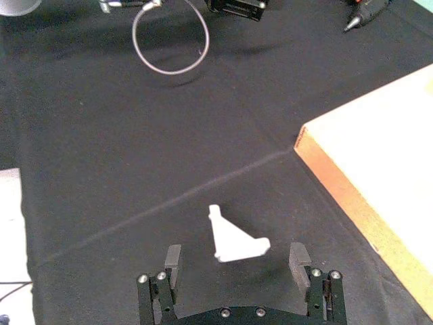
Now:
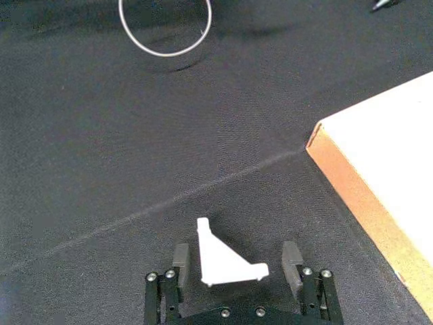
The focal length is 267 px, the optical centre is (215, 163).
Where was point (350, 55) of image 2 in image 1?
[327, 69]
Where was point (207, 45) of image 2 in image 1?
[205, 63]
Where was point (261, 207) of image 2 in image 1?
[259, 197]
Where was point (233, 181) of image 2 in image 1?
[235, 177]
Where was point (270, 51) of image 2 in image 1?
[260, 67]
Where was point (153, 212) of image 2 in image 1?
[169, 206]
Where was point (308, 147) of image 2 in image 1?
[296, 147]
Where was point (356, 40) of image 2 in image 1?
[332, 57]
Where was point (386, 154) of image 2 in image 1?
[360, 150]
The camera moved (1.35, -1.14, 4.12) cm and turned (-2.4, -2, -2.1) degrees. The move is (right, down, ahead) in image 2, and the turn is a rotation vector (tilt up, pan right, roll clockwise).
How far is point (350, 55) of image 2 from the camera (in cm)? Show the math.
In image 1: (327, 69)
Lens distortion: small
Corrected for the turn = (327, 69) rotated by (2.4, 2, 2.1) degrees = (344, 59)
Parallax in x = 344 - 350 = -6 px, too small to triangulate
Depth ~ 29.4 cm
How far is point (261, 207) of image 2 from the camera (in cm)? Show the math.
In image 1: (259, 197)
Lens distortion: small
Corrected for the turn = (259, 197) rotated by (2.4, 2, 2.1) degrees = (267, 188)
Parallax in y = 188 - 207 = -19 px
Pixels from centre = 188 - 163 = 25 px
Depth = (focal length * move down - pixels from centre * move ahead) / parallax = (267 * (-1.14) - 25 * 4.12) / (-19) = (-304.38 - 103) / (-19) = -407.38 / (-19) = 21.4 cm
